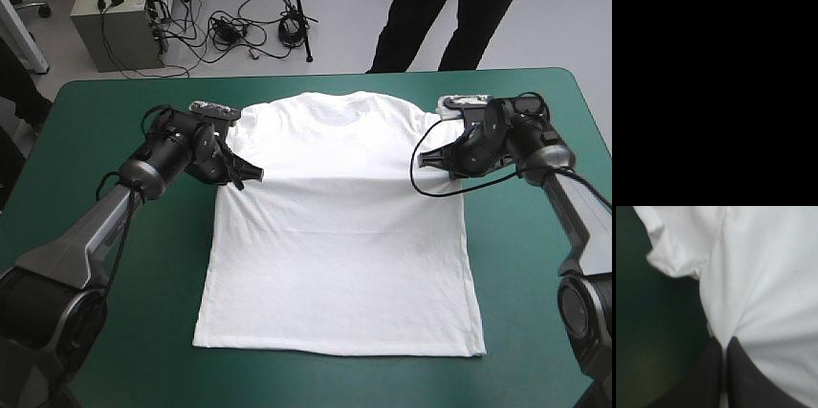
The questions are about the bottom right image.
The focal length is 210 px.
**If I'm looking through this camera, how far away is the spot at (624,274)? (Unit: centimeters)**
24.5 centimetres

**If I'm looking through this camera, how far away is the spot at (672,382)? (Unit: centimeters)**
23.9 centimetres

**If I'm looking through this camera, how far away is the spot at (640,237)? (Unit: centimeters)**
24.5 centimetres

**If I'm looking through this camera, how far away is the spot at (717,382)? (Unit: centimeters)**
8.1 centimetres

